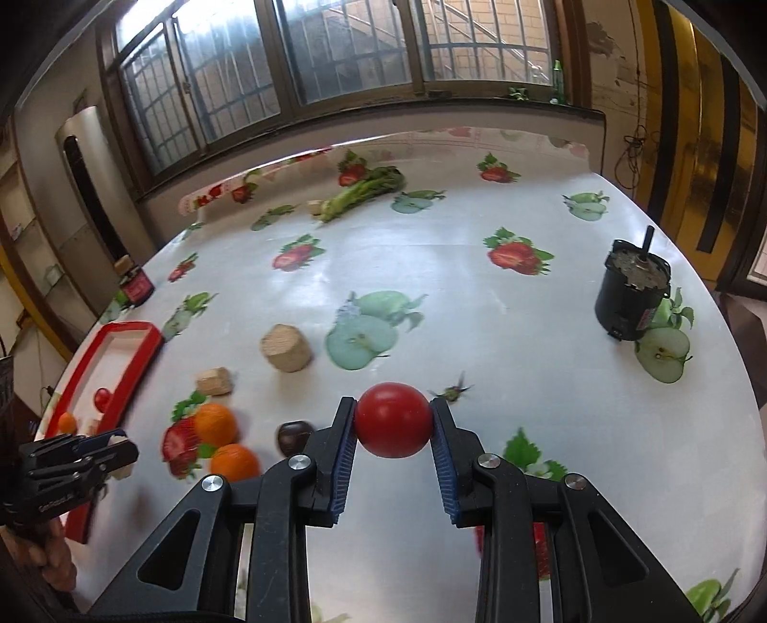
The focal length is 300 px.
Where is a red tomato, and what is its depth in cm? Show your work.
Position in the image: (392, 418)
Edge pixels: (354, 420), (432, 420)
Apparent size = 432 - 354 = 78 px
Actual size ~ 2.8 cm
Distance = focal length * actual size / apparent size = 300 * 2.8 / 78 = 10.8 cm
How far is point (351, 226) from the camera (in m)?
0.385
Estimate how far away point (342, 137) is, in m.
1.075
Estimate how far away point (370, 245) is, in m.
0.340
